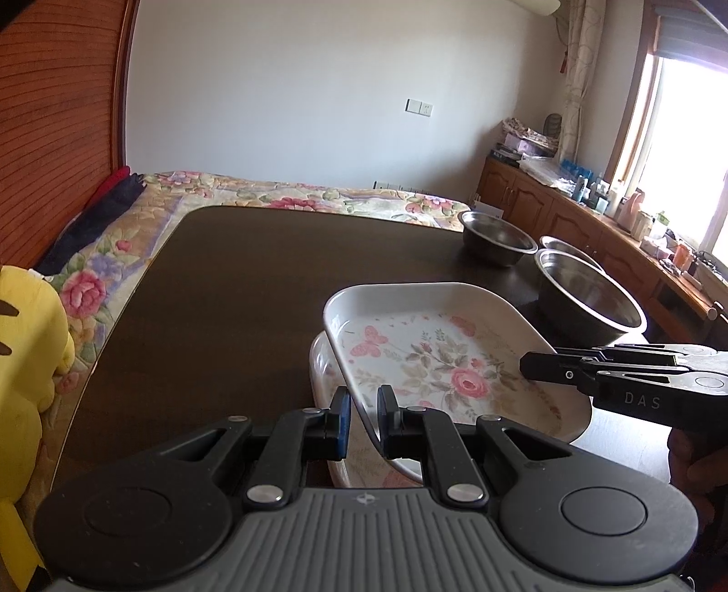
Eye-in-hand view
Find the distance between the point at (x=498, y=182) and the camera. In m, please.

2.050

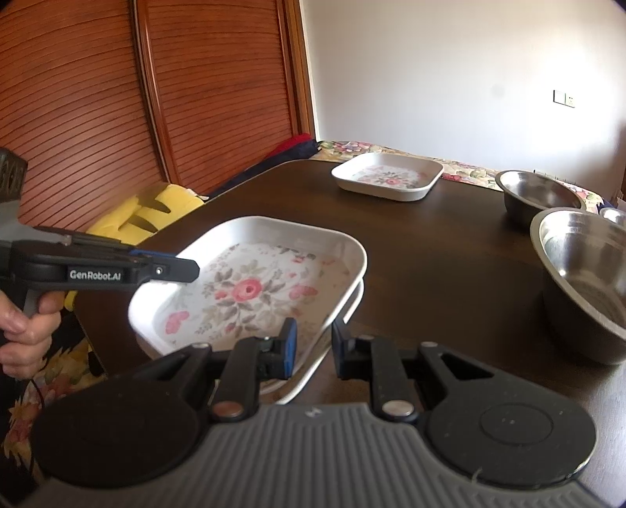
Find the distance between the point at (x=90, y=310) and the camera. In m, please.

0.239

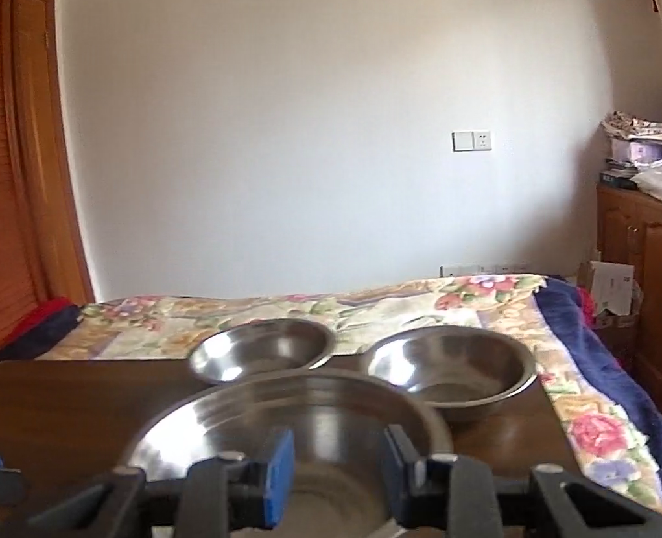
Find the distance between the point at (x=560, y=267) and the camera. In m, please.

2.077

